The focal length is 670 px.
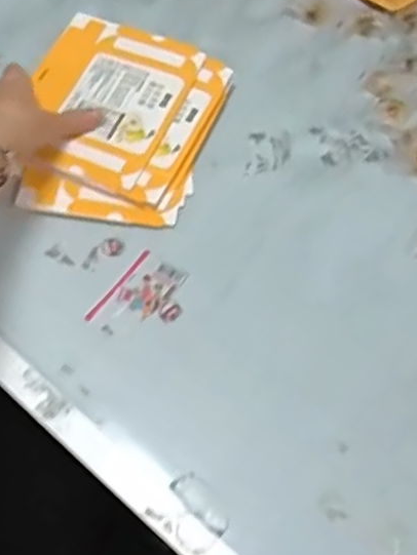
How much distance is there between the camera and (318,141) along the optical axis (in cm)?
61.4

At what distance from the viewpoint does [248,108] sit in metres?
0.630

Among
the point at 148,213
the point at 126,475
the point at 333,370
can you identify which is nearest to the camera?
the point at 126,475

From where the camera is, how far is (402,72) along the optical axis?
642 millimetres

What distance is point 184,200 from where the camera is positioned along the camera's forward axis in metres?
0.575

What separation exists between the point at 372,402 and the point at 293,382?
0.057 meters

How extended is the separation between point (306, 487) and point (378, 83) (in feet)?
1.233

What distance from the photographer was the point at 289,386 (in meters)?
0.503

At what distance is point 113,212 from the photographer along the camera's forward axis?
561 mm

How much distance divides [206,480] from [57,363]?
14.1cm

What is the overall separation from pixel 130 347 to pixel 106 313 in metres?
0.035

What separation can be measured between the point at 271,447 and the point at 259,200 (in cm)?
21.3

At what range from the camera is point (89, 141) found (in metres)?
0.576

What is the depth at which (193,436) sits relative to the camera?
480 mm

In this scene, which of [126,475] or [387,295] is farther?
[387,295]

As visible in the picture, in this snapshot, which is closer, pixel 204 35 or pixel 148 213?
pixel 148 213

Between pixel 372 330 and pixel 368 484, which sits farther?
pixel 372 330

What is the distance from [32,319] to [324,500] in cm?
25.3

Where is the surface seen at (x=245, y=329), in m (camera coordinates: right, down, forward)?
(0.028, 0.041, 0.524)

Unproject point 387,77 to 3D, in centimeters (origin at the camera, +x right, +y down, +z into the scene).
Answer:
(16.2, -18.2, 64.1)

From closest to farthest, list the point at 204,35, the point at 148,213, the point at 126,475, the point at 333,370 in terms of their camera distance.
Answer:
1. the point at 126,475
2. the point at 333,370
3. the point at 148,213
4. the point at 204,35

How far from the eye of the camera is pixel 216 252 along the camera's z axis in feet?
1.820

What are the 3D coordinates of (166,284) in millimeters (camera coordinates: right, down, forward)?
(-34, 6, 537)
